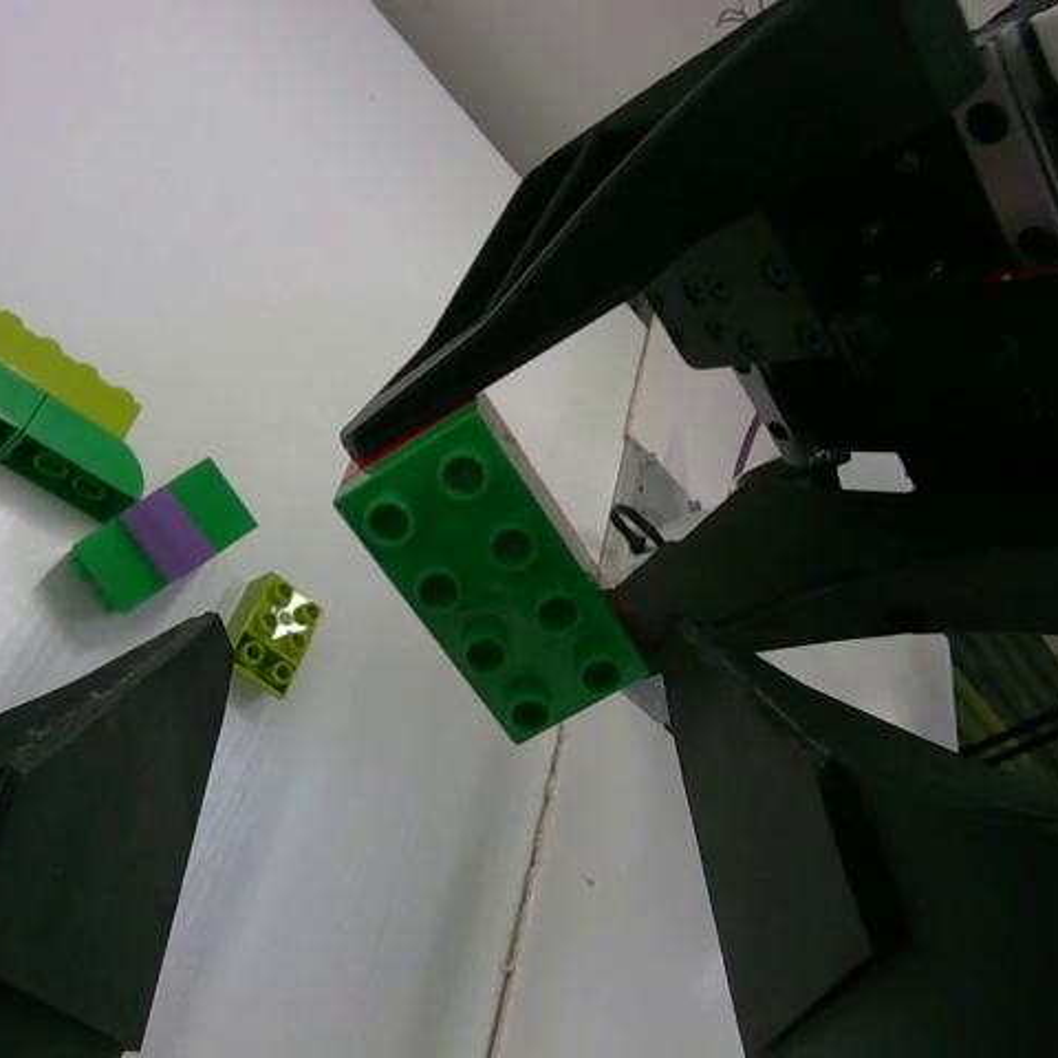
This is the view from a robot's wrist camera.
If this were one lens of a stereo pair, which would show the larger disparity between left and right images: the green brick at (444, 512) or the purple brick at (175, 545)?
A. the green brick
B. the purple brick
A
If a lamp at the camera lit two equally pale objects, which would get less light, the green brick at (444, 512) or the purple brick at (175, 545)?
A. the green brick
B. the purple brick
B
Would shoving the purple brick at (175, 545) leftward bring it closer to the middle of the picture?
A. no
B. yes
A
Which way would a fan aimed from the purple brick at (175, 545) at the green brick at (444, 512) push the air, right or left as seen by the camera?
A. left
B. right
B
